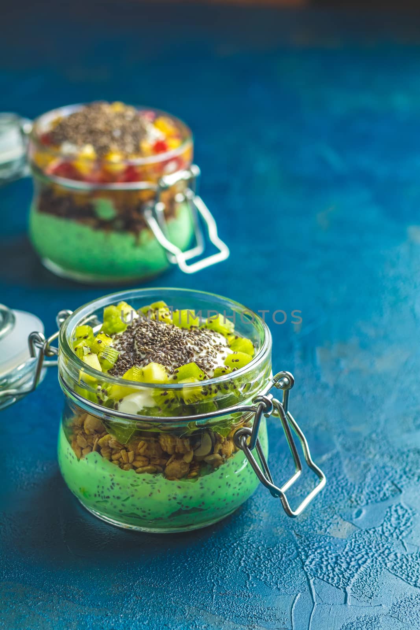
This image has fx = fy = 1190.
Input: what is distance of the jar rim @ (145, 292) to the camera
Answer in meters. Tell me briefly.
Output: Maybe 0.584 meters.
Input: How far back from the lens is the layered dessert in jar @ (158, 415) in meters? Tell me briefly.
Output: 0.504 meters from the camera.
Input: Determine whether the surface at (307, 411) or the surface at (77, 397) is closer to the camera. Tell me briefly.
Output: The surface at (77, 397) is nearer the lens.
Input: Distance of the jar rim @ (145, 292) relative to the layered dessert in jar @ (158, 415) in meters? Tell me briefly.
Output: It's about 0.097 meters.
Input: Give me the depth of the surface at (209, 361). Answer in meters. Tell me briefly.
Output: 0.527 meters from the camera.
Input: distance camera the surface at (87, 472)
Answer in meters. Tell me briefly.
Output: It's 0.523 meters away.
